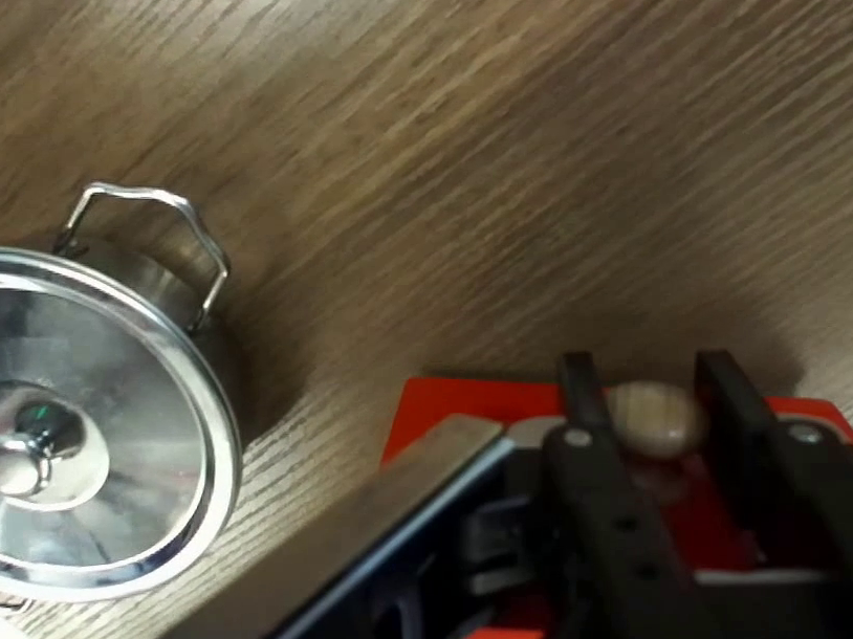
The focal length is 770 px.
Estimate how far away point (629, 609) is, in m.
0.081
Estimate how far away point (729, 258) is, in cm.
20.1
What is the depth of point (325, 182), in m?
0.197
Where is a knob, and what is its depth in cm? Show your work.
Position in the image: (661, 424)
Opposite edges: (654, 381), (654, 459)
Span in pixels = 459 - 381 = 78 px
Actual span ≈ 1.8 cm
Distance = focal length × actual span / span in pixels = 770 × 1.8 / 78 = 17.8 cm
